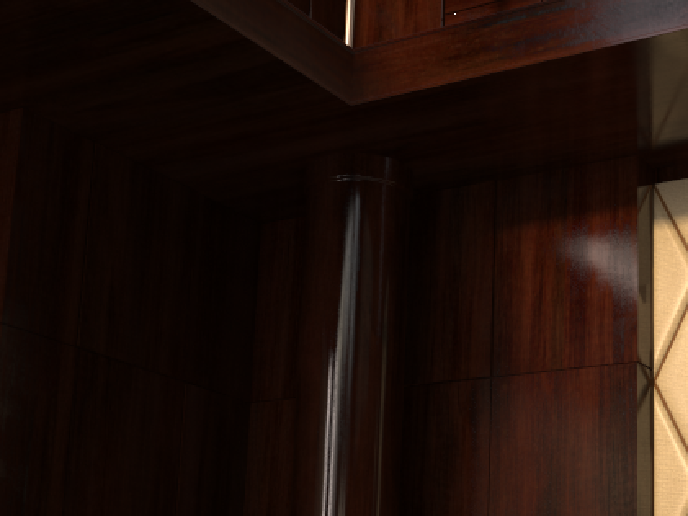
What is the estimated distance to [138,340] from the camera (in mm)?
4283

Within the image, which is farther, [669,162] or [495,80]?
[669,162]

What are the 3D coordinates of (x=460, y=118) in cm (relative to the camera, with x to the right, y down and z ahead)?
(32, -38, 396)

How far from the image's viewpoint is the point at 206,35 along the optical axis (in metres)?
3.58

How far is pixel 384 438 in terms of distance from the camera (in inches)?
159

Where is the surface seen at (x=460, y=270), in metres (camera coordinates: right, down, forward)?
(0.35, 0.04, 4.36)

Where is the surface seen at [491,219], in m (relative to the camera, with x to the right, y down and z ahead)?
(0.44, -0.11, 4.35)

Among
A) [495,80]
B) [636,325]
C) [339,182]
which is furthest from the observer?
[339,182]

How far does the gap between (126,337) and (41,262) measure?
0.37 m

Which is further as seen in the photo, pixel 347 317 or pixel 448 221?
pixel 448 221

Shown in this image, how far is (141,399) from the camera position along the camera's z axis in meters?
4.26

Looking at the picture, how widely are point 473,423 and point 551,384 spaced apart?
0.89ft

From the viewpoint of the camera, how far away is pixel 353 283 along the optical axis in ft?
13.5

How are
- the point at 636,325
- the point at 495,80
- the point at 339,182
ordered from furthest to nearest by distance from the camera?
the point at 339,182 > the point at 636,325 > the point at 495,80

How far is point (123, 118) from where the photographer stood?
13.4 feet

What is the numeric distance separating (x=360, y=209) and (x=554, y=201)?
0.57 m

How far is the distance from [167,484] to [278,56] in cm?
138

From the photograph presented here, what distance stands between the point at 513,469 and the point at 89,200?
143 centimetres

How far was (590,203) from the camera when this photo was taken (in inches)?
164

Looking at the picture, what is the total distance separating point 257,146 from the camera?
4.23 metres

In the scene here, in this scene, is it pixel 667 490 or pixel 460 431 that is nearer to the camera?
pixel 667 490

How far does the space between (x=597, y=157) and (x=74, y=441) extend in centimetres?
168

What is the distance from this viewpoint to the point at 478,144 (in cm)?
413
